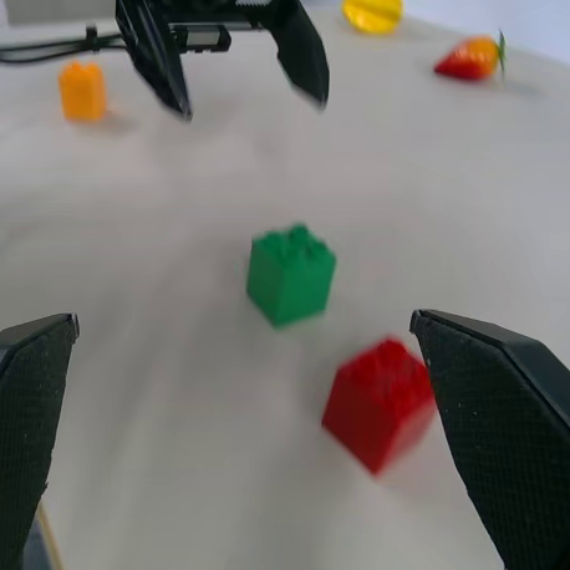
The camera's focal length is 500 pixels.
### How far is the orange-yellow cube at pixel (81, 90) from me, looking through this camera? Tell me briefly.
From the lens, the orange-yellow cube at pixel (81, 90) is about 42.0 centimeters away.

### Ignore everything else; how wide is the orange-yellow cube at pixel (81, 90)? Tell me briefly.
The real width of the orange-yellow cube at pixel (81, 90) is roughly 3.9 centimeters.

